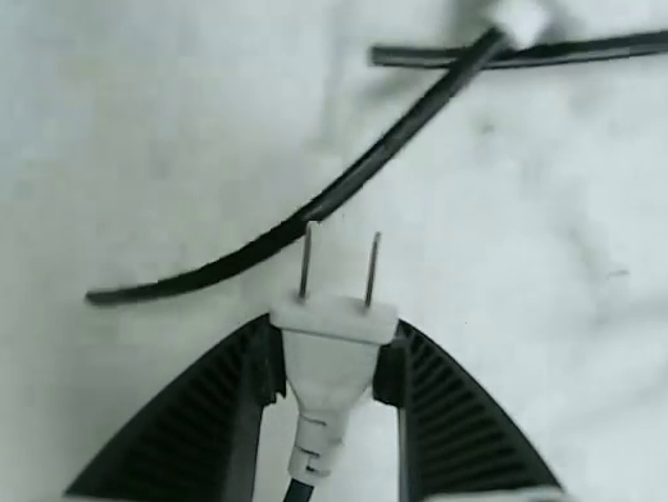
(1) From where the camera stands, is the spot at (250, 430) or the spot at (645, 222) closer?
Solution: The spot at (250, 430)
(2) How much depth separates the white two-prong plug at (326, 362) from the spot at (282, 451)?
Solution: About 4 cm
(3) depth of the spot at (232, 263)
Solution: About 15 cm
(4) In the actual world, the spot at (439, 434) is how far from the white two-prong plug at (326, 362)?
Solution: About 3 cm
